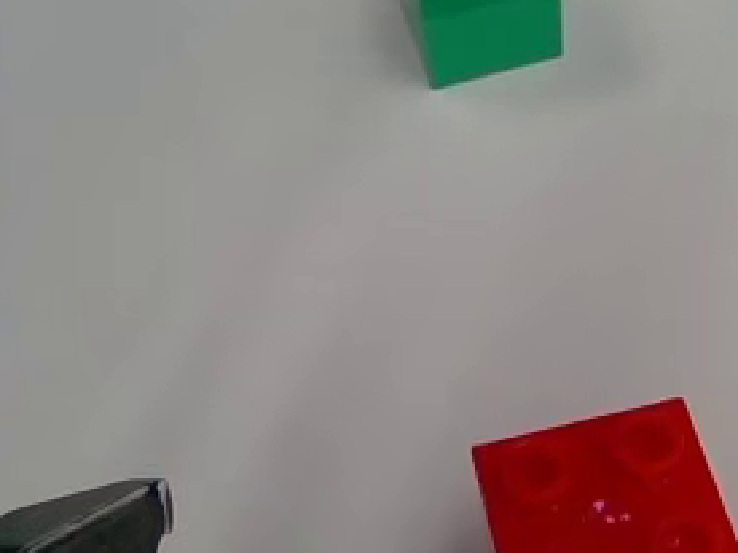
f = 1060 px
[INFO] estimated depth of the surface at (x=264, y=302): 212 mm
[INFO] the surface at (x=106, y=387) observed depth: 205 mm
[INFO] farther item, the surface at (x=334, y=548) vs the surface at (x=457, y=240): the surface at (x=457, y=240)
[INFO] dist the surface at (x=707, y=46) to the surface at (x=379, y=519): 133 mm
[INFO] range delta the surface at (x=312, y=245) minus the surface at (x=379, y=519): 46 mm
